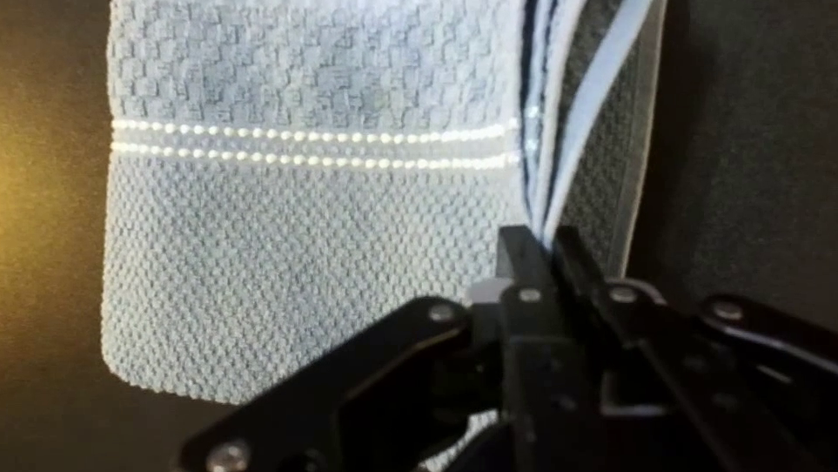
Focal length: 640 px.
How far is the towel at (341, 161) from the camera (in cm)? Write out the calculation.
True size: about 19.1 cm
Edges: (109, 172), (646, 148)
Size in the image = sqrt((646 - 109)^2 + (172 - 148)^2) = 538 px
Depth = focal length * true size / size in the image = 640 * 19.1 / 538 = 22.7 cm
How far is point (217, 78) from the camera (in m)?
0.23
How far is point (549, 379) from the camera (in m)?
0.10
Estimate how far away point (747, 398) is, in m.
0.09
